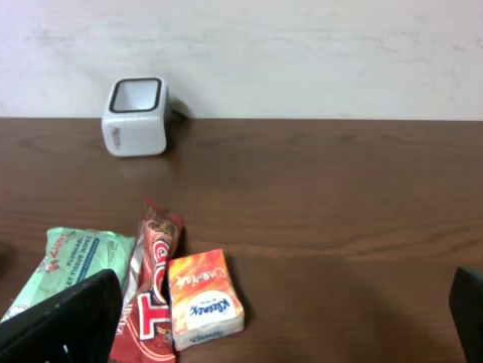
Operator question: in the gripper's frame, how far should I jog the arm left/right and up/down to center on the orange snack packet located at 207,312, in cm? Go 5.5 cm left and 11.5 cm down.
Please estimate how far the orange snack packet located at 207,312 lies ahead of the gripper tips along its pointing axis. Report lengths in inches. 4.1 in.
